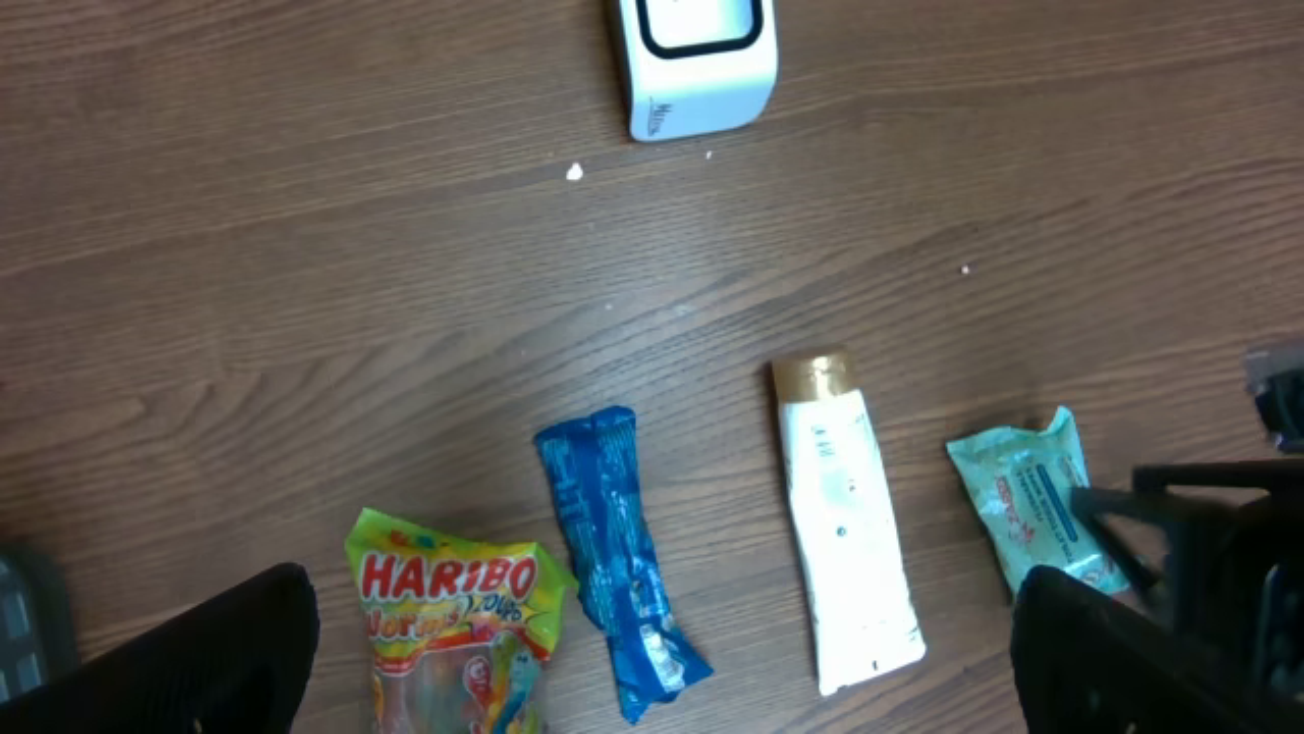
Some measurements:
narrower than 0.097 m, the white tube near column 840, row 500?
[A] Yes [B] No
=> A
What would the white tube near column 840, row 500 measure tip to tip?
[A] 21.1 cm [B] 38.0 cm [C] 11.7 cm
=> A
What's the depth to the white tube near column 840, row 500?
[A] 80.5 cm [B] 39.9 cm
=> B
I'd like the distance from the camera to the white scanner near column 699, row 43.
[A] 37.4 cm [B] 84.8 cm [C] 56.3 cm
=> A
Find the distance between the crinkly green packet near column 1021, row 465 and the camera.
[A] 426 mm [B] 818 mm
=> A
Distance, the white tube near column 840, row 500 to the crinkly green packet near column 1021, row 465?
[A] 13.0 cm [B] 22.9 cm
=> A
